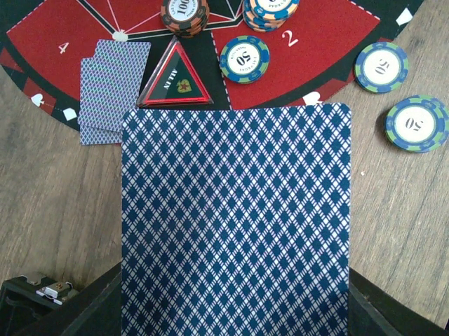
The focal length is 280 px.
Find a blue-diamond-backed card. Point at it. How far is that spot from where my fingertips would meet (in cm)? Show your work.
Where the fingertips would meet: at (229, 270), depth ≈ 9.5 cm
Blue-diamond-backed card: at (236, 195), depth ≈ 6.9 cm
Forward = object depth - fingertip depth = 6.9 - 9.5 = -2.6 cm
Right of the fingertips ≈ 0.2 cm
Down from the fingertips ≈ -2.8 cm
Straight-line distance = √(forward² + right² + down²) = √((-2.6)² + 0.2² + (-2.8)²) = 3.8 cm
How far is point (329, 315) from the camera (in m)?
0.068
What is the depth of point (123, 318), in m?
0.072
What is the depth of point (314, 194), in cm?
6.8
